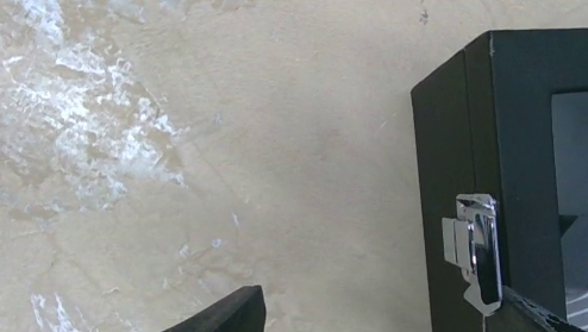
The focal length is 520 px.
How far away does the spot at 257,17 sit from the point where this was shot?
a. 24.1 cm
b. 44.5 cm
a
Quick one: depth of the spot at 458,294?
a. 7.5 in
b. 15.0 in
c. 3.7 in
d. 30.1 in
a
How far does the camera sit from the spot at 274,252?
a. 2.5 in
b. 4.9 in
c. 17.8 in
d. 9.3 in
d
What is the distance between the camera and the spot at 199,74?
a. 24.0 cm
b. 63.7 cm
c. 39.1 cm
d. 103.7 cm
a
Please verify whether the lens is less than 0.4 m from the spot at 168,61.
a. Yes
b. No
a
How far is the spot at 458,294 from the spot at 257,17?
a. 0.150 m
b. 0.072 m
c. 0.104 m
a
